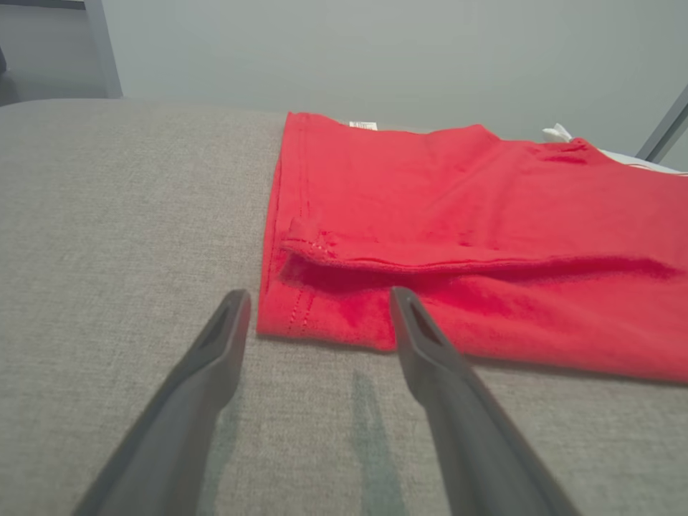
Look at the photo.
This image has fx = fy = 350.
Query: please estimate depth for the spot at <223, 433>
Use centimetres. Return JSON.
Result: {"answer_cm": 11.4}
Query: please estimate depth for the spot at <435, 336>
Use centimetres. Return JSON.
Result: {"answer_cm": 8.6}
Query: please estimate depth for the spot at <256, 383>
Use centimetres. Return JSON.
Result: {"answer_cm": 12.6}
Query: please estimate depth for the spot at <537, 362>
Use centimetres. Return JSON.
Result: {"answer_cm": 14.7}
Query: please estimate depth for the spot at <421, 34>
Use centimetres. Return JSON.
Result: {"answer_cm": 50.6}
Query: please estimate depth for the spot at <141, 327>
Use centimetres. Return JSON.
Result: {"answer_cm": 13.4}
